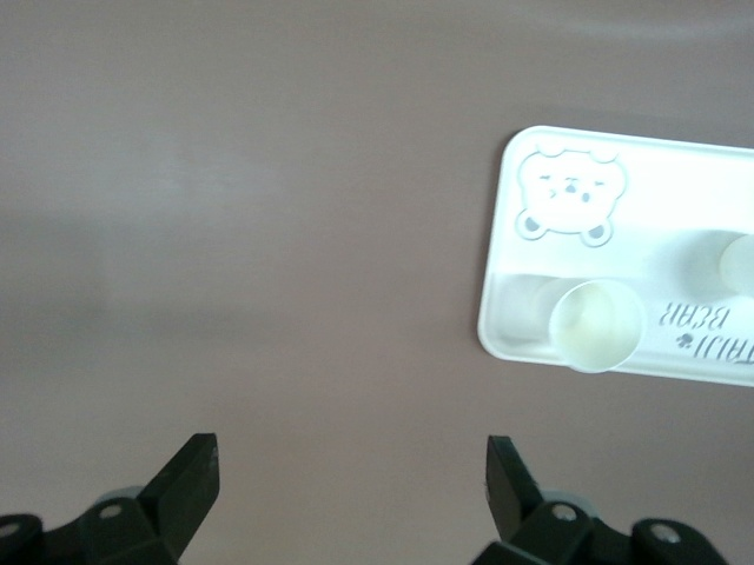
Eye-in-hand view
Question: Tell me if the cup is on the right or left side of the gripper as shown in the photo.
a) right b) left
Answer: a)

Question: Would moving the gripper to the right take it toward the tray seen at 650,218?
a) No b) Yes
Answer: b)

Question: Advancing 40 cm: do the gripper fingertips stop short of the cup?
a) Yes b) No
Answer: b)

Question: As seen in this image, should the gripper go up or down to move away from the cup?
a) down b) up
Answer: a)

